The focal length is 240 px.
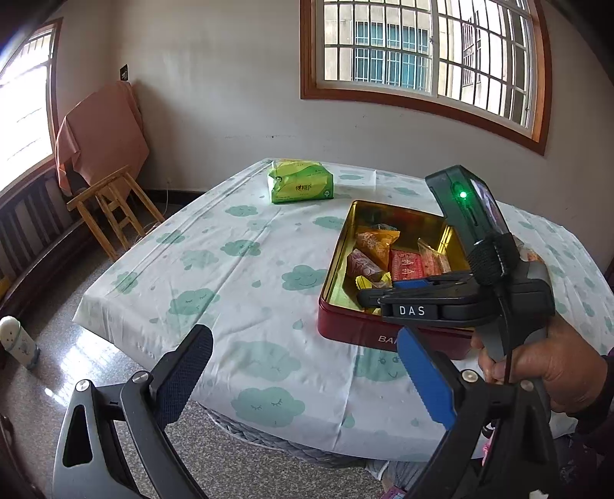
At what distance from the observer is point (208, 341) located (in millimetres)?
102

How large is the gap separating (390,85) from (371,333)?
1521 mm

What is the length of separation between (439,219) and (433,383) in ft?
1.153

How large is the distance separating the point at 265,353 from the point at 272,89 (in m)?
1.482

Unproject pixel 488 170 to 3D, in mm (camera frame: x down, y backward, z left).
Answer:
(-528, -998, -1068)

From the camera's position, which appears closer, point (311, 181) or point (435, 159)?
point (311, 181)

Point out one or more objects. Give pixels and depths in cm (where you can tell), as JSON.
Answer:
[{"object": "red outer wall", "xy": [337, 318], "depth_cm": 21.3}, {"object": "bench", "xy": [30, 229]}]

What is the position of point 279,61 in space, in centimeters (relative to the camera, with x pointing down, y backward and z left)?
(-118.7, -103.3, 15.4)

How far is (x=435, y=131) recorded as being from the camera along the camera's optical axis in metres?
1.013

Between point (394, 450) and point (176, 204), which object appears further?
point (176, 204)

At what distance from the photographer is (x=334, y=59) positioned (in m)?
1.104

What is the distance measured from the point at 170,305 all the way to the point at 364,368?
0.245 metres

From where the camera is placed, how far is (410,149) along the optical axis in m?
1.129

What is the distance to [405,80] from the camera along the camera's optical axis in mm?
1043

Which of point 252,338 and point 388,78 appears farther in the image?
point 388,78

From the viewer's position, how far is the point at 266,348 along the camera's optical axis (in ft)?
0.754

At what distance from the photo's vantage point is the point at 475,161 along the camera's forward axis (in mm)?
1009

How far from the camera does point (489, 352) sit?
12.2cm
